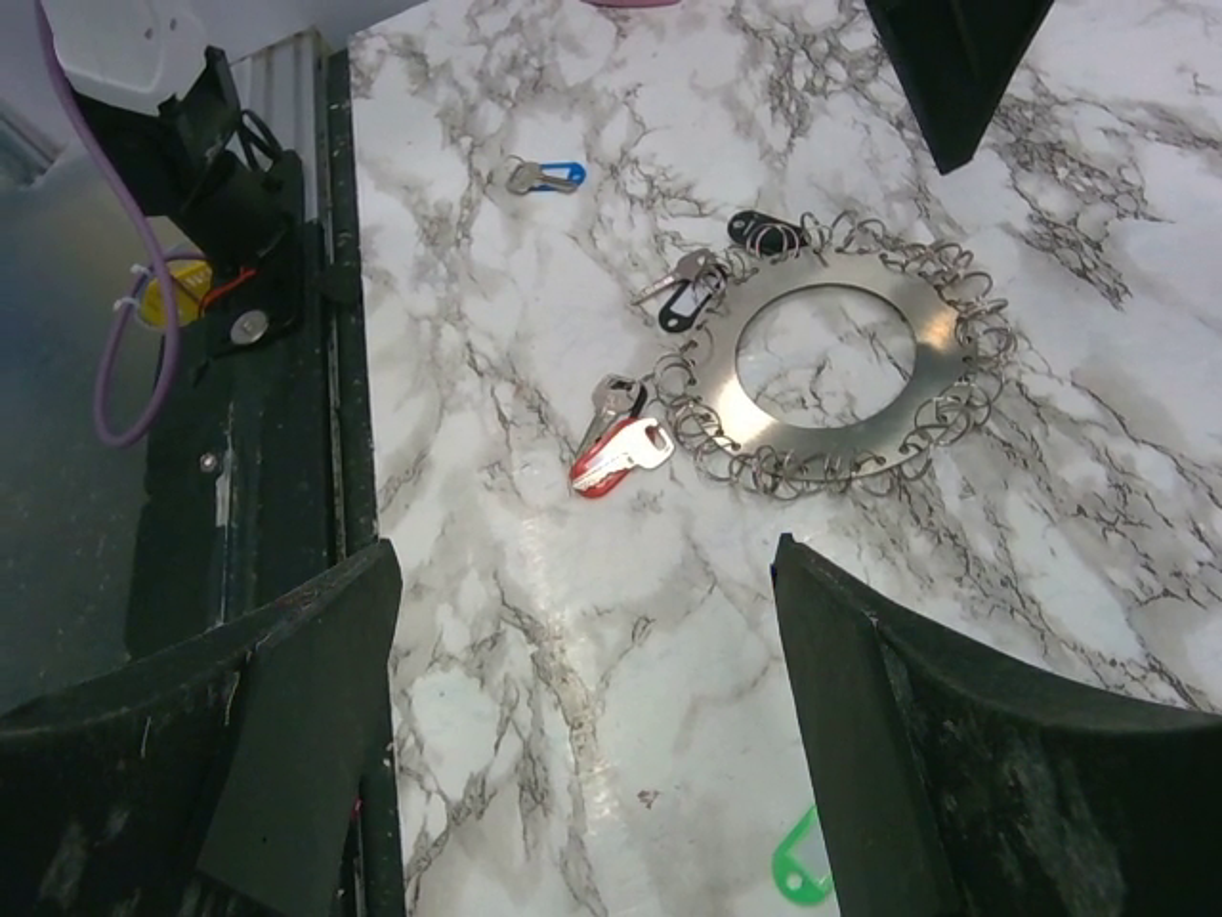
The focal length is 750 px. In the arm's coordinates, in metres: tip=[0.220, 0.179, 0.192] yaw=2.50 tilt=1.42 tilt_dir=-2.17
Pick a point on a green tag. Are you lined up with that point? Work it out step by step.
Green tag: at (799, 860)
Spot straight below the gripper: (716, 738)
Error right in the picture ≈ 0.027 m
Error up in the picture ≈ -0.045 m
Picture right, in the arm's axes = (cos(yaw), sin(yaw)) = (cos(2.50), sin(2.50)) = (-0.801, 0.598)
Picture up, in the arm's axes = (-sin(yaw), cos(yaw)) = (-0.598, -0.801)
Move = error right × picture right + error up × picture up = 0.027 × (-0.801, 0.598) + (-0.045) × (-0.598, -0.801) = (0.005, 0.052) m
Target = tip + move = (0.220, 0.179) + (0.005, 0.052) = (0.225, 0.231) m
Length of the move = √(0.005² + 0.052²) = 0.052 m
Lined up (within 0.02 m)? 0.052 ≥ 0.02, so no
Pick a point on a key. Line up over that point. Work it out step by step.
Key: at (694, 262)
Spot straight below the gripper: (716, 738)
Error right in the picture ≈ 0.008 m, after correcting for the viewing angle (in raw pixels, the point is left of the landing spot)
Error up in the picture ≈ 0.256 m
Picture right, in the arm's axes = (cos(yaw), sin(yaw)) = (cos(2.50), sin(2.50)) = (-0.801, 0.598)
Picture up, in the arm's axes = (-sin(yaw), cos(yaw)) = (-0.598, -0.801)
Move = error right × picture right + error up × picture up = 0.008 × (-0.801, 0.598) + 0.256 × (-0.598, -0.801) = (-0.159, -0.200) m
Target = tip + move = (0.220, 0.179) + (-0.159, -0.200) = (0.061, -0.021) m
Length of the move = √((-0.159)² + (-0.200)²) = 0.256 m
Lined up before moving (within 0.02 m)? 0.256 ≥ 0.02, so no
